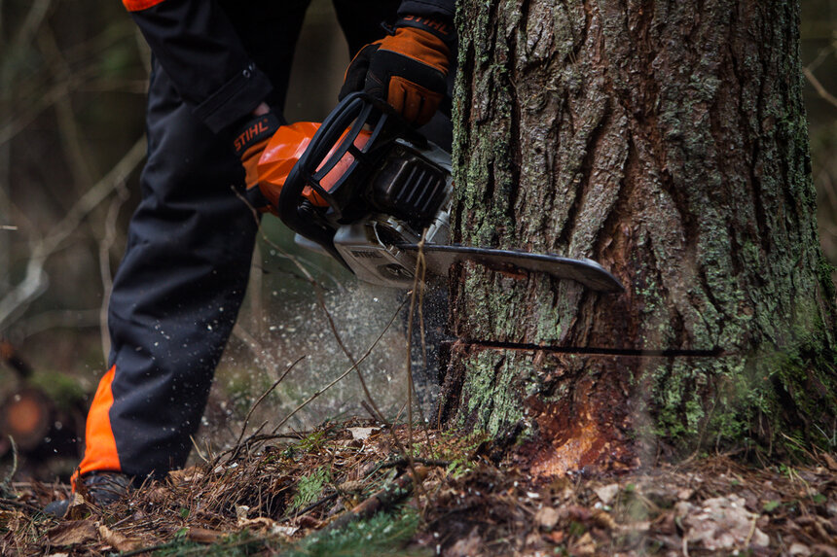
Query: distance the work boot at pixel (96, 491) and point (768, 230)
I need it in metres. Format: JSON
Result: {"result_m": 1.16}
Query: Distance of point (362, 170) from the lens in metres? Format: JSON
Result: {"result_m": 1.41}
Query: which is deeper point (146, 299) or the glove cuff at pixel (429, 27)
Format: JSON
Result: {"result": "point (146, 299)"}
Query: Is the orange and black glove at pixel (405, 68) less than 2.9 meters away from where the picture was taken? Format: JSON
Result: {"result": true}
